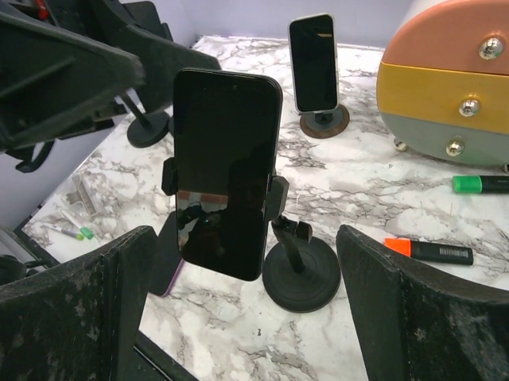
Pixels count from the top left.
[request] The gripper should back off from the orange-capped black marker located at (419, 250); which way should it move sideways?
(A) right
(B) left
[reply] B
[request] Pick right or left: which side of the black round-based phone stand located at (305, 291) is the orange-capped black marker located at (419, 250) on in the image?
(A) left
(B) right
[reply] B
[request] Relative to the green-capped black marker located at (464, 184), is the black round-based phone stand located at (305, 291) on the left or the right in the image?
(A) right
(B) left
[reply] B
[request] Which direction on screen, down or up, brings the orange-capped black marker located at (419, 250) to the green-capped black marker located at (464, 184)?
(A) up
(B) down
[reply] A
[request] Does the black round-based phone stand located at (305, 291) need to move down or up in the image so that it reaches the green-capped black marker located at (464, 184)?
(A) up
(B) down
[reply] A
